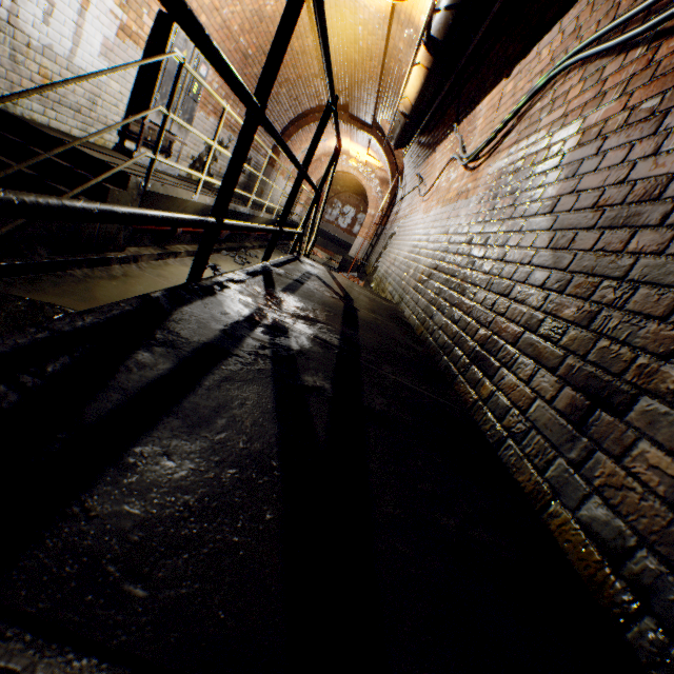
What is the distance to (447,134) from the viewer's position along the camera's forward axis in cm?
539

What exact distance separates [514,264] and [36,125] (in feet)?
15.6

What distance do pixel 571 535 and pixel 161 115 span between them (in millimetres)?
6611

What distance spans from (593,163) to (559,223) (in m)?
0.29

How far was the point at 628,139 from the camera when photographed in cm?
139

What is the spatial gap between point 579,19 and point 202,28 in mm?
2738

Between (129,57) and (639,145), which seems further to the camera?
(129,57)

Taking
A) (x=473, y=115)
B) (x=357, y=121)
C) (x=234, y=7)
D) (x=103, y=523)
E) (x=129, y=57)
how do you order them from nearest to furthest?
(x=103, y=523)
(x=473, y=115)
(x=129, y=57)
(x=234, y=7)
(x=357, y=121)

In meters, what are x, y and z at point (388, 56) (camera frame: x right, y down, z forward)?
(1.01, -5.55, 6.67)

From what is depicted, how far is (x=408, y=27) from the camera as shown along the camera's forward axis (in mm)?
5473

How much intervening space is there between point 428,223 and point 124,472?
475cm

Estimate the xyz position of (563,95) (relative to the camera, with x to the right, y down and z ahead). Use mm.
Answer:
(1435, -1528, 2131)

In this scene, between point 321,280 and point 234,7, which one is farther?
point 234,7

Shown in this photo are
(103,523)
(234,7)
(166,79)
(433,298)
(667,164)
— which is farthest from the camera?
(234,7)

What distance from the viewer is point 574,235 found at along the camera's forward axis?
4.75 feet

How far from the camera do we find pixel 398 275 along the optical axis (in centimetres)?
505

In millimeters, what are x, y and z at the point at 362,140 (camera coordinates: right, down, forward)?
(967, -7358, 12625)

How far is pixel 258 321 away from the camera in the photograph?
138cm

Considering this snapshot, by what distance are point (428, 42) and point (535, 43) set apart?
1.26m

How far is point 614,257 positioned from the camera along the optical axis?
1181 mm

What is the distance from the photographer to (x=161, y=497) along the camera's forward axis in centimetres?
51

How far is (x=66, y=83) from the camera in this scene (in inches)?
94.0

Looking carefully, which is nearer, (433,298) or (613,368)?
(613,368)
